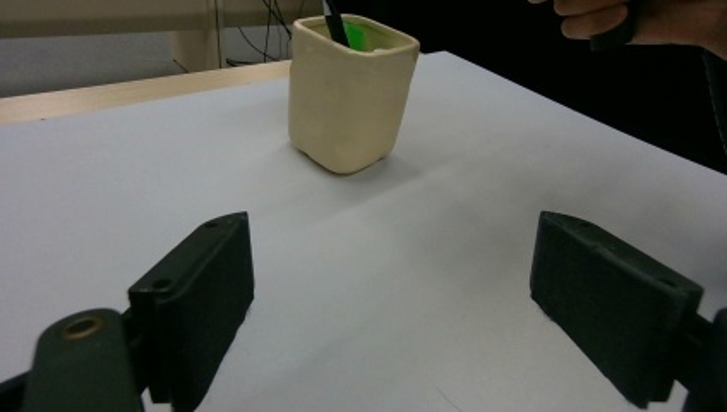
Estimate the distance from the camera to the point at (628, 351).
7.2cm

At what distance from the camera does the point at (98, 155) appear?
29.7cm

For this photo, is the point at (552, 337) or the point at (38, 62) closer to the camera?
the point at (552, 337)

